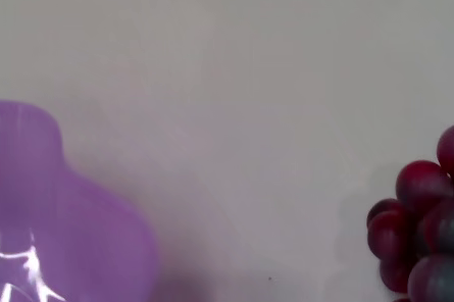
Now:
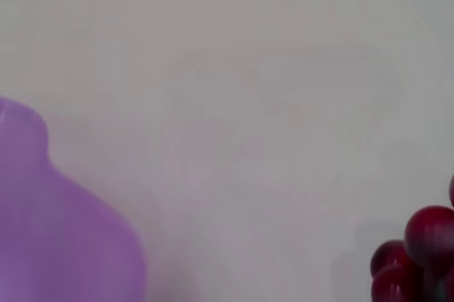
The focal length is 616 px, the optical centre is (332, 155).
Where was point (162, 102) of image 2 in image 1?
[159, 76]
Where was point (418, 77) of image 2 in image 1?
[394, 31]
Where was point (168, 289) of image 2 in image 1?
[184, 250]
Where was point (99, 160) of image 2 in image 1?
[110, 137]
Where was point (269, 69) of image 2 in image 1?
[254, 35]
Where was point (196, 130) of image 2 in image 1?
[193, 101]
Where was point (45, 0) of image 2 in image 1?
out of view
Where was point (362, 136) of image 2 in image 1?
[344, 95]
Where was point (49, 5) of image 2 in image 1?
out of view
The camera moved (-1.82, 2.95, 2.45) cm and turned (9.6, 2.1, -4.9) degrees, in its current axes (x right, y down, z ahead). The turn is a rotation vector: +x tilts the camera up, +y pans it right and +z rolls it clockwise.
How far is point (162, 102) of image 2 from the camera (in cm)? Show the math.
Same point in image 1: (159, 76)
Lens distortion: small
With the camera's turn undone = (159, 76) rotated by (-9.6, -2.1, 4.9) degrees = (139, 164)
Parallax in y = 164 - 102 = 62 px
Pixels from centre = 164 - 155 = 9 px
Depth = (focal length * move down - pixels from centre * move ahead) / parallax = (616 * 2.95 - 9 * 2.45) / 62 = (1817.2 - 22.05) / 62 = 1795.15 / 62 = 29.0 cm
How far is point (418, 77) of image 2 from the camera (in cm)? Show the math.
Same point in image 1: (394, 31)
Lens distortion: small
With the camera's turn undone = (394, 31) rotated by (-9.6, -2.1, 4.9) degrees = (376, 141)
Parallax in y = 141 - 77 = 64 px
Pixels from centre = 141 - 155 = -14 px
Depth = (focal length * move down - pixels from centre * move ahead) / parallax = (616 * 2.95 - (-14) * 2.45) / 64 = (1817.2 - (-34.3)) / 64 = 1851.5 / 64 = 28.9 cm
